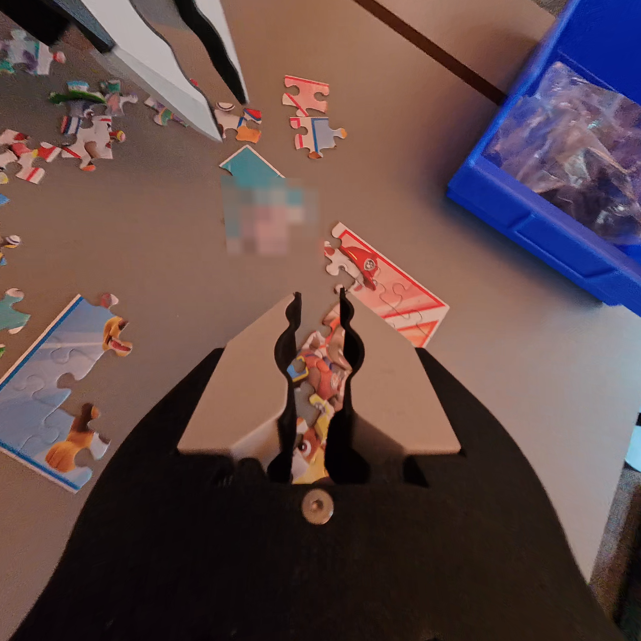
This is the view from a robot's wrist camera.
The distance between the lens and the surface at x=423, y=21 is 0.29 meters.
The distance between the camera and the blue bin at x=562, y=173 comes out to 0.20 meters.
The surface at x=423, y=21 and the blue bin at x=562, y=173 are 0.24 meters apart.
